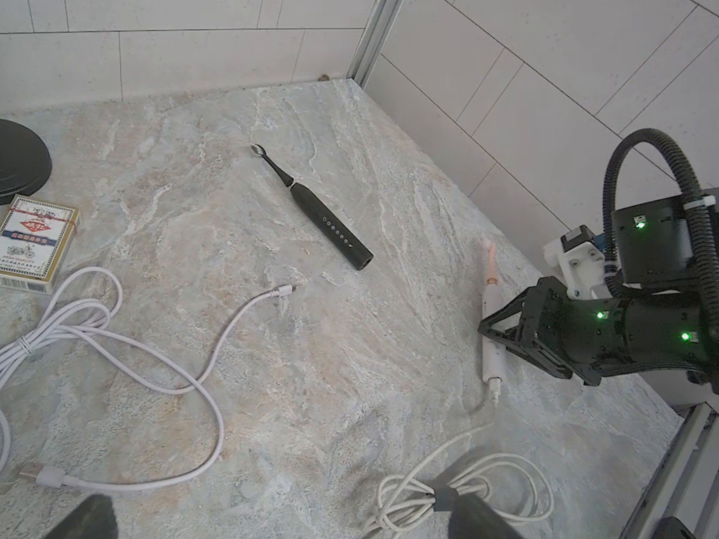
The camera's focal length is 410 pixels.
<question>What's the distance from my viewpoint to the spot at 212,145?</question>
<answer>Maybe 512 mm.</answer>
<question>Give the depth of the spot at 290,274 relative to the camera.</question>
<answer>That's 445 mm.</answer>
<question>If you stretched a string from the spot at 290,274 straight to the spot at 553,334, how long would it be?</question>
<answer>I get 275 mm.</answer>
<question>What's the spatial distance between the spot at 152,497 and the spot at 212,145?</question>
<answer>393 mm or so.</answer>
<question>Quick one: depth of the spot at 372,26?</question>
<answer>About 737 mm.</answer>
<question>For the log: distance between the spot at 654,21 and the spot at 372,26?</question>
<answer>approx 393 mm</answer>
